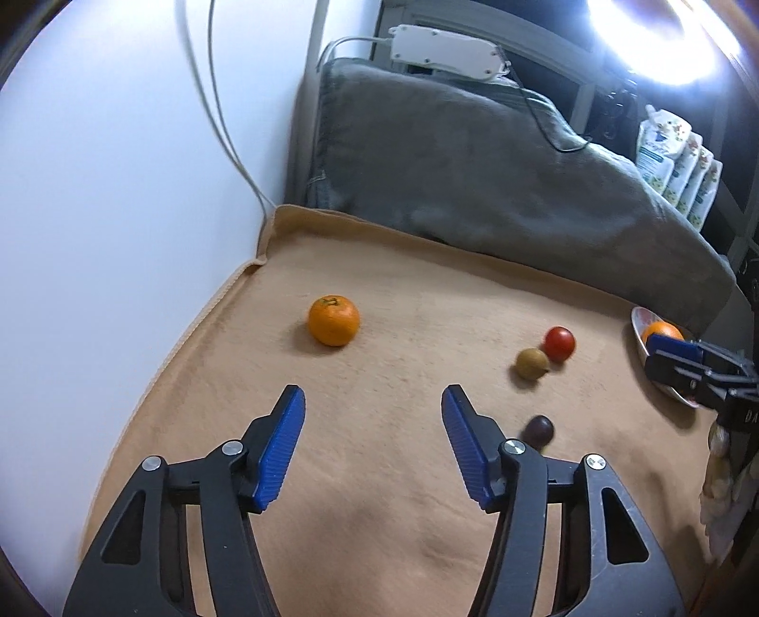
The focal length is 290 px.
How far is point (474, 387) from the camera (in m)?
0.199
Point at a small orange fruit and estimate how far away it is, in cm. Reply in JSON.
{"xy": [333, 315], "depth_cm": 19.4}
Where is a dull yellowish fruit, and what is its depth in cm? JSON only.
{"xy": [531, 363], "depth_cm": 20.1}
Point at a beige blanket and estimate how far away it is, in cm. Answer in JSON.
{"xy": [373, 528], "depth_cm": 11.9}
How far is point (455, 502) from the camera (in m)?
0.134
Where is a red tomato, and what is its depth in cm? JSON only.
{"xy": [559, 343], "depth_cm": 22.1}
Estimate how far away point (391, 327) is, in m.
0.229
